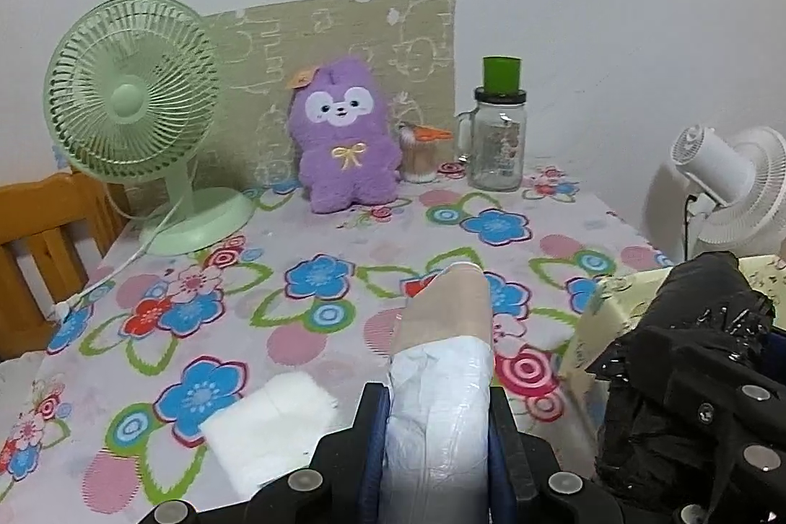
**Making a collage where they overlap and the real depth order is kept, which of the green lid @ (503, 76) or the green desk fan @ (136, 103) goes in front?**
the green desk fan

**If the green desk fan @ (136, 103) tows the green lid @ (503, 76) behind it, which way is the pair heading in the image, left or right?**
left

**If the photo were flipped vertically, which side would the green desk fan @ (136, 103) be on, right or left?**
left

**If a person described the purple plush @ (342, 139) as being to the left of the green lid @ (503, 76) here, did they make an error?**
no

